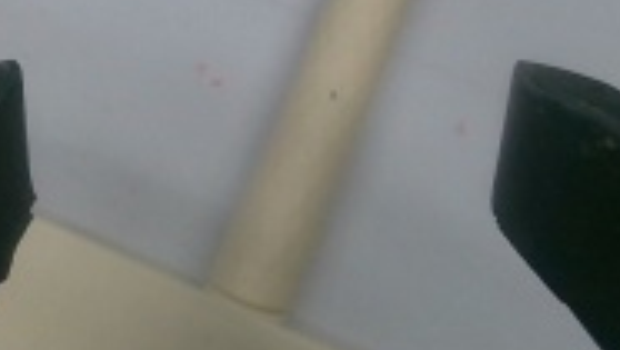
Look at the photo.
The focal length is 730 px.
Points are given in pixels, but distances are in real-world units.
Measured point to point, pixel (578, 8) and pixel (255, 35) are 11 cm apart.
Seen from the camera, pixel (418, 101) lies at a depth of 22 cm.
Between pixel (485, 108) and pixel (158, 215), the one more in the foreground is pixel (158, 215).
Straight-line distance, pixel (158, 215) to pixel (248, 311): 3 cm.
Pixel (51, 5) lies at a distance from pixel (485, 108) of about 13 cm.
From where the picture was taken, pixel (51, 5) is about 20 cm away.
